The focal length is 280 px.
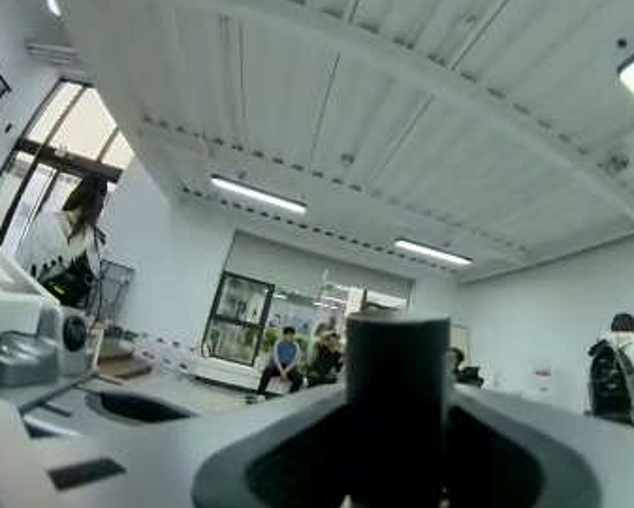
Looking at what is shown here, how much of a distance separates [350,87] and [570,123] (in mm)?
1739

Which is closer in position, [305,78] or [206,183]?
[305,78]

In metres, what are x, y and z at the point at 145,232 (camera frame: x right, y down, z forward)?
(-2.949, -0.343, 4.828)

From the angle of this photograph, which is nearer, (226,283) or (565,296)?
(565,296)

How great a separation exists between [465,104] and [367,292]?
3.881m

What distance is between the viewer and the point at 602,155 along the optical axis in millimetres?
1504

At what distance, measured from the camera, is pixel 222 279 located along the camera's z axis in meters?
4.905

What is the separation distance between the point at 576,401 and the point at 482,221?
101.82 inches

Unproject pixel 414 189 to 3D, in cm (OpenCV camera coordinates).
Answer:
(107.7, -74.0, 301.3)

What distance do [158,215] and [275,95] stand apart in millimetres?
3583

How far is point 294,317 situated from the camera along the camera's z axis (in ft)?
15.995

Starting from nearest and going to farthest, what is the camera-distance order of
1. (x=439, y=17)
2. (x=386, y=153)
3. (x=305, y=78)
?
(x=439, y=17) < (x=305, y=78) < (x=386, y=153)

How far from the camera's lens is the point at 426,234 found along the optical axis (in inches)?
158.01

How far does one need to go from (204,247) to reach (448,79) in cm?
446.1

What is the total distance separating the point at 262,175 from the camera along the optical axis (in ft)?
11.113

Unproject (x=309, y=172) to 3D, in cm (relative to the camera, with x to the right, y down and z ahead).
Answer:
(-11.1, -96.1, 335.0)

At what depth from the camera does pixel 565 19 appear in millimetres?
871

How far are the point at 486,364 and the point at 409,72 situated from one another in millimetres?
4492

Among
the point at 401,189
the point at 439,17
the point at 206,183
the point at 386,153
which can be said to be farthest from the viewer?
the point at 206,183

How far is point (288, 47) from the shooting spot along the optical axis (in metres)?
1.821

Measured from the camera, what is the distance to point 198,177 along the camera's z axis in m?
4.336

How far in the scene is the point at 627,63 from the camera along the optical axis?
0.682m

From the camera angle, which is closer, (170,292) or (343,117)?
(343,117)
